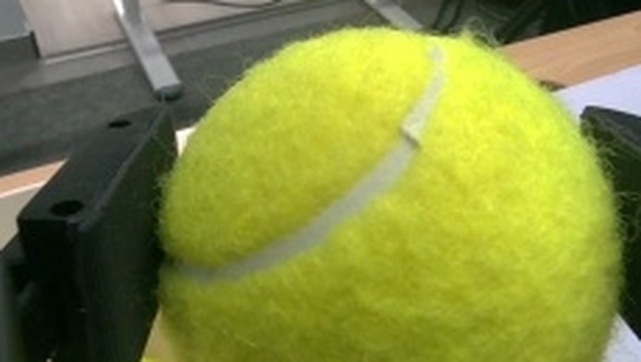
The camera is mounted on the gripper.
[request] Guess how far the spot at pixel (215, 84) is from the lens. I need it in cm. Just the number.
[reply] 165.2
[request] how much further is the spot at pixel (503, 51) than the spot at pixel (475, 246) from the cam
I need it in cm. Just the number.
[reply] 53.8
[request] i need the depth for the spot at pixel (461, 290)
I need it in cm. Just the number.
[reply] 7.0
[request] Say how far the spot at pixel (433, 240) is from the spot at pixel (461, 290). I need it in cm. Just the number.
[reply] 0.7
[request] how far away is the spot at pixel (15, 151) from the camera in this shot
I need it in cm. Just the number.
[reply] 141.2
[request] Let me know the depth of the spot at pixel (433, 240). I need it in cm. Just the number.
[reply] 7.0
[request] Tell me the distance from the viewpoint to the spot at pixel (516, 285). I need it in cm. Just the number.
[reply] 7.1
